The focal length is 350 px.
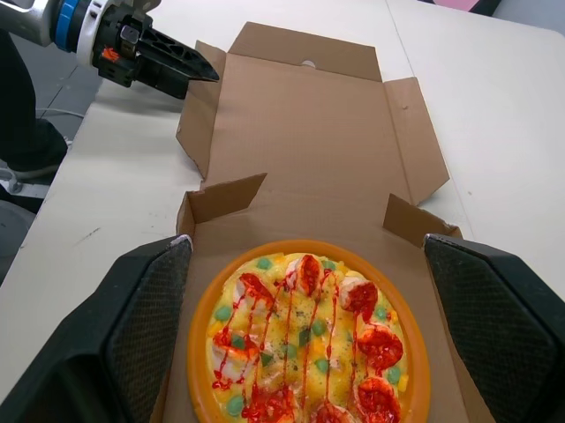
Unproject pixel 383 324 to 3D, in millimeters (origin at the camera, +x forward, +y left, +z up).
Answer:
(238, -70, -79)

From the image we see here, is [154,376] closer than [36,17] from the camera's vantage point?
Yes

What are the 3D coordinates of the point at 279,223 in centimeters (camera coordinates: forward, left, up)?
(30.4, 0.3, -1.1)

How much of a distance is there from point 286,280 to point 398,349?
0.089 m

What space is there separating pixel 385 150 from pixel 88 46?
12.00 inches

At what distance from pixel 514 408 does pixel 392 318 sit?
18.9 centimetres

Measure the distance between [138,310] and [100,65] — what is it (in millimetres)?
318

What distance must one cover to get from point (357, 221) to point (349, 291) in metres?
0.092

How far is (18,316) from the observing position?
22.7 cm

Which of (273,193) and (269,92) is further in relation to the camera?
(269,92)

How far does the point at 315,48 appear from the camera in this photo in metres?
0.447

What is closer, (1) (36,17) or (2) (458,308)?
(2) (458,308)

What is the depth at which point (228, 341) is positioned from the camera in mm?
219

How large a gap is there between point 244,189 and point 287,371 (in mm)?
139

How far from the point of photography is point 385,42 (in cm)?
52.9

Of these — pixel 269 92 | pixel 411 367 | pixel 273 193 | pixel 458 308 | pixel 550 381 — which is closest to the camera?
pixel 550 381

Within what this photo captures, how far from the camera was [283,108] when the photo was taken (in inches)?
15.36

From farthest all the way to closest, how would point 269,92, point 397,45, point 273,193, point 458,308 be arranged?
point 397,45, point 269,92, point 273,193, point 458,308

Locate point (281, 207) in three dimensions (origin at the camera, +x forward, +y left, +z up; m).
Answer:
(0.314, 0.002, 0.003)

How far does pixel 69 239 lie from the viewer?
0.262m

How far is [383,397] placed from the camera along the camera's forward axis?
0.212 m

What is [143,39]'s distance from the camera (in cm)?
30.5

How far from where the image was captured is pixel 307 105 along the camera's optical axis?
0.402 meters
